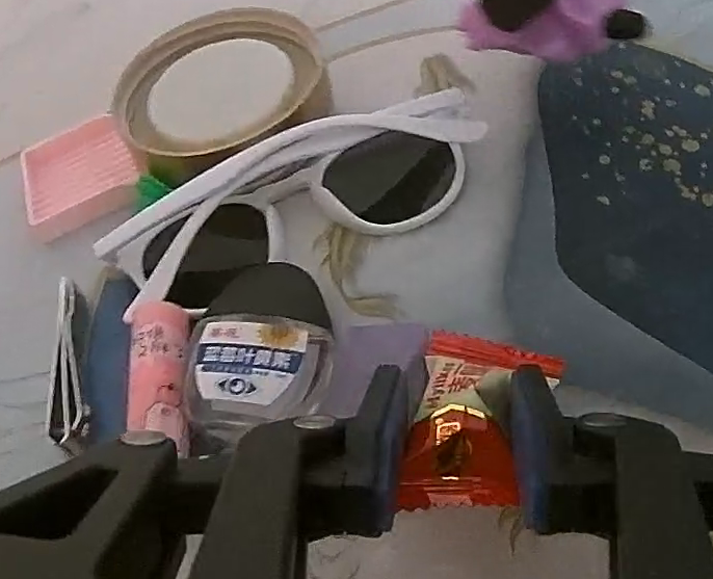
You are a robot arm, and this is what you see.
how far away is the spot at pixel (x=618, y=425) from the camera in this shot
Use mm.
Maybe 105 millimetres.
how far away is the spot at pixel (x=70, y=273) from the camera in this shot
Use mm.
Maybe 246 millimetres.
how far away is the spot at pixel (x=612, y=425) from the camera in this shot
Use mm.
Maybe 108 millimetres.
how far away is the spot at pixel (x=590, y=558) from the camera in this shot
Use mm.
Maybe 167 millimetres.
how far away is the spot at pixel (x=615, y=402) from the camera in this shot
Use mm.
Maybe 188 millimetres.
